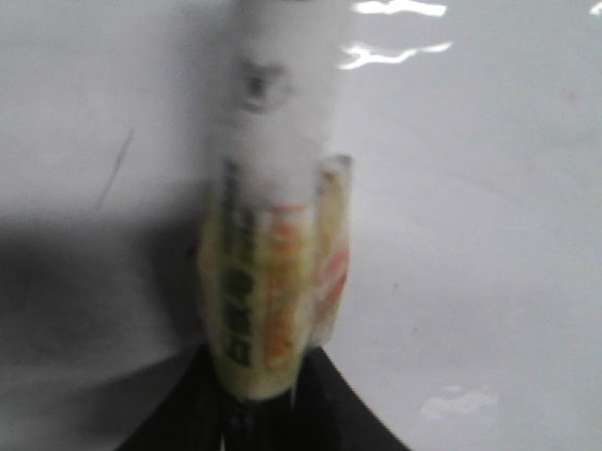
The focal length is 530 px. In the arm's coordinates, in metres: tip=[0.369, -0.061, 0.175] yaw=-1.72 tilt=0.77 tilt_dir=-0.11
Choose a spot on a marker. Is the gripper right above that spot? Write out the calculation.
Marker: pixel (276, 268)
Going straight down, the gripper lands at: (258, 385)
Gap right in the picture ≈ 0.002 m
Gap up in the picture ≈ 0.011 m
Picture right, in the arm's axes = (cos(yaw), sin(yaw)) = (cos(-1.72), sin(-1.72)) = (-0.149, -0.989)
Picture up, in the arm's axes = (-sin(yaw), cos(yaw)) = (0.989, -0.149)
Move = gap right * picture right + gap up * picture up = 0.002 * (-0.149, -0.989) + 0.011 * (0.989, -0.149) = (0.011, -0.004) m
New position = tip + move = (0.369, -0.061) + (0.011, -0.004) = (0.380, -0.065) m
Distance to move = sqrt(0.011^2 + (-0.004)^2) = 0.012 m
Lined up (within 0.02 m)? 0.012 < 0.02, so yes
